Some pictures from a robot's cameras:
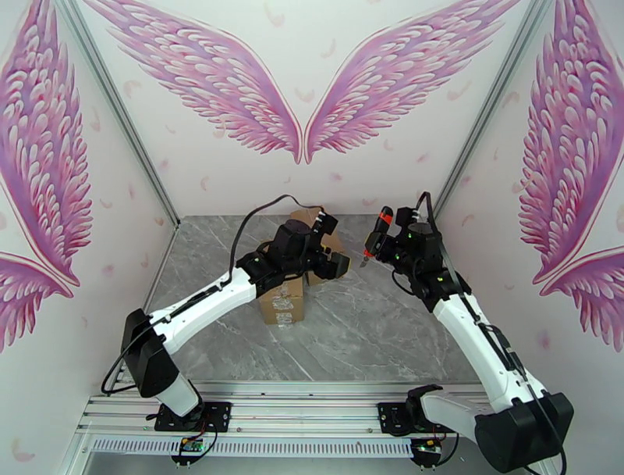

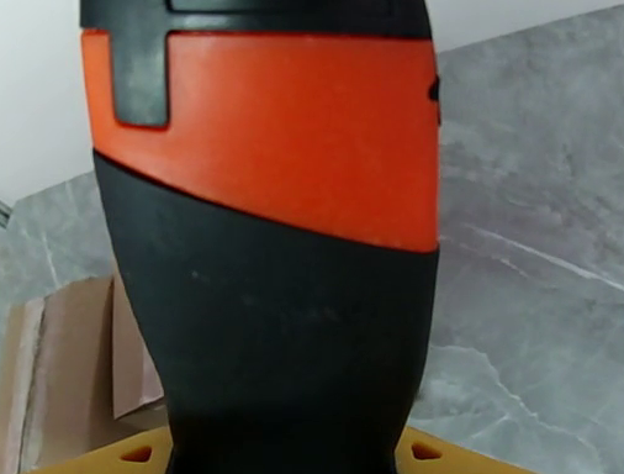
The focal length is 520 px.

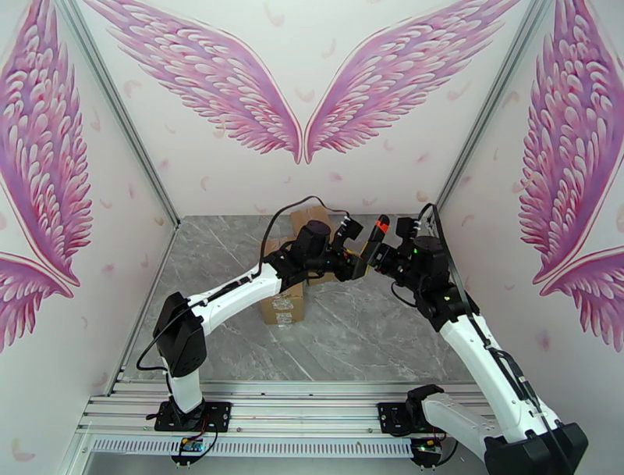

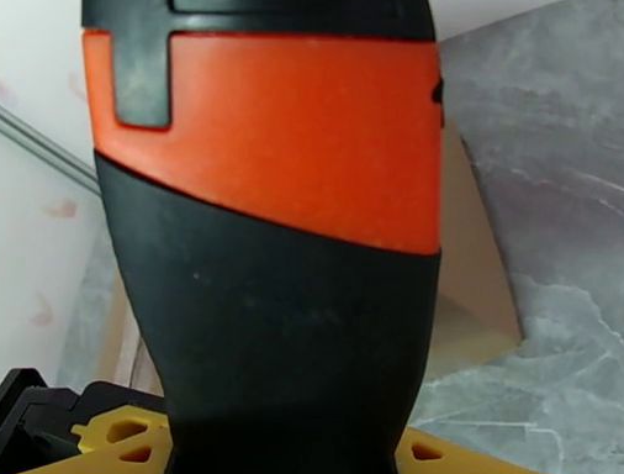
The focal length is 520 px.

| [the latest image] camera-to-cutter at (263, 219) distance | 52 millimetres. |
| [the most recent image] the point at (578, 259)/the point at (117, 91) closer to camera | The point at (117, 91). |
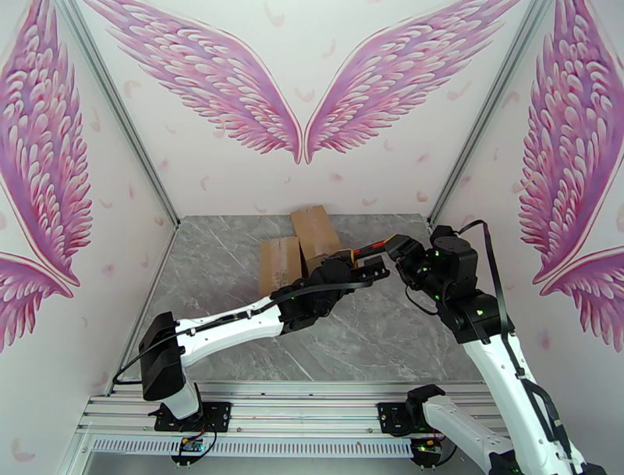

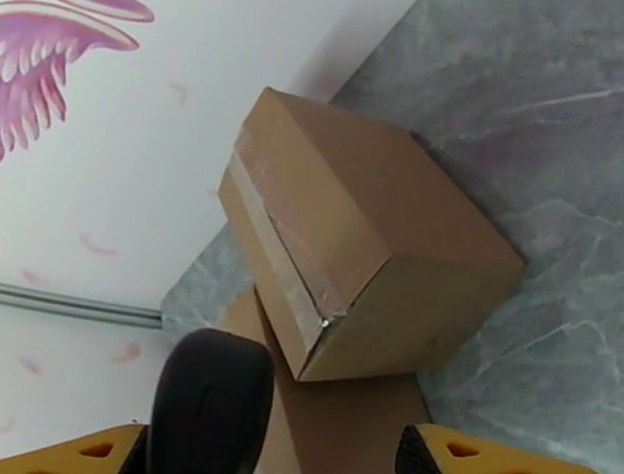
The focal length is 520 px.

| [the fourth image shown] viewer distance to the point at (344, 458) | 70 millimetres. |
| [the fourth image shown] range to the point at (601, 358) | 317 millimetres. |
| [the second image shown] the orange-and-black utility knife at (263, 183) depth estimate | 50 millimetres. |
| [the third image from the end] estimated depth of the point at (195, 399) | 63 millimetres. |
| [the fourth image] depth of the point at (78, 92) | 714 millimetres. |
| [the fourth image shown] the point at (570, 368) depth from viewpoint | 329 millimetres. |
